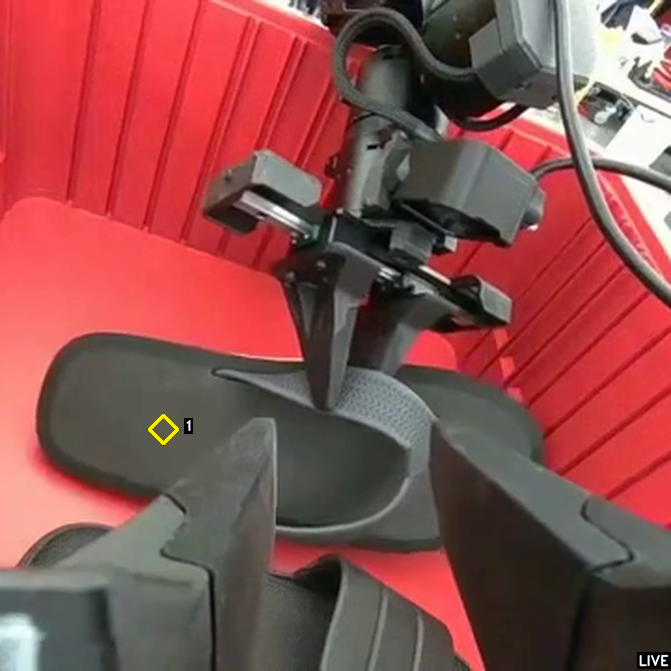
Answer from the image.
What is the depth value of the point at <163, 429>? Around 32.4 centimetres.
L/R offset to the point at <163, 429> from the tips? 8.1 centimetres to the left to line up with the point at <163, 429>.
